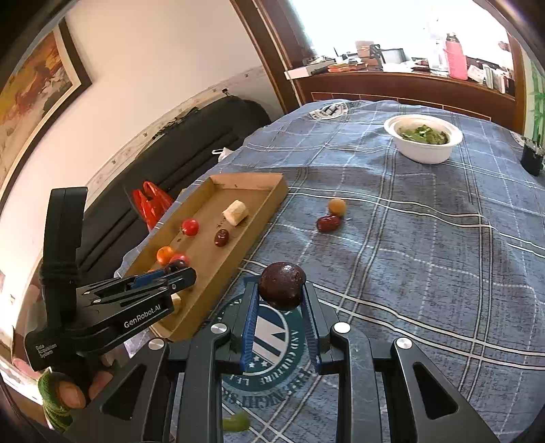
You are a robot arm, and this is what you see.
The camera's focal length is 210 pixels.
To make the brown round fruit @ (281, 283) as far from the camera as the red date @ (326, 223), which way would the brown round fruit @ (281, 283) need to move, toward the camera or away from the camera?
Answer: Away from the camera
Which statement about distance from the camera is false: the brown round fruit @ (281, 283) is nearer or the red date is nearer?
Answer: The red date is nearer
In a selfie-style mirrored version of this photo, is the blue plaid cloth @ (436, 254) on the left side?
Answer: Yes
